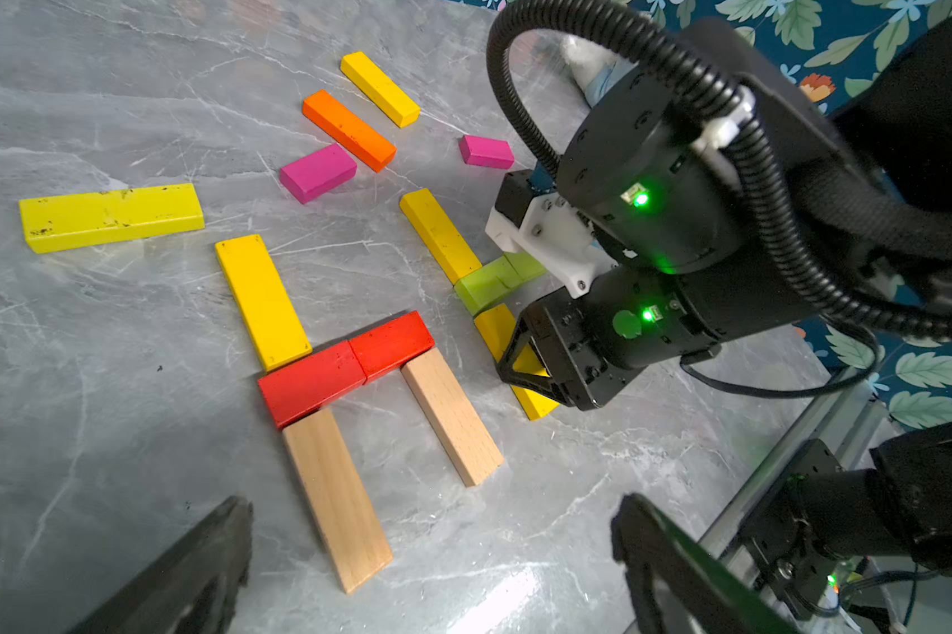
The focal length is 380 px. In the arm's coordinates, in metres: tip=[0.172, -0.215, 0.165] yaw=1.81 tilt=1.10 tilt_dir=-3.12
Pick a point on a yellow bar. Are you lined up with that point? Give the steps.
Yellow bar: at (66, 222)
Spot straight below the gripper: (341, 541)
Offset right in the picture: about -0.186 m
Offset up in the picture: about 0.150 m
Picture right, in the arm's axes = (cos(yaw), sin(yaw)) = (cos(1.81), sin(1.81)) = (-0.237, 0.972)
Picture up, in the arm's axes = (-sin(yaw), cos(yaw)) = (-0.972, -0.237)
Move = offset right * picture right + offset up * picture up = -0.186 * (-0.237, 0.972) + 0.150 * (-0.972, -0.237) = (-0.102, -0.216) m
New position = tip + move = (0.172, -0.215) + (-0.102, -0.216) = (0.070, -0.431) m
Length of the move = sqrt((-0.102)^2 + (-0.216)^2) = 0.239 m
Lined up (within 0.02 m)? 0.239 >= 0.02, so no
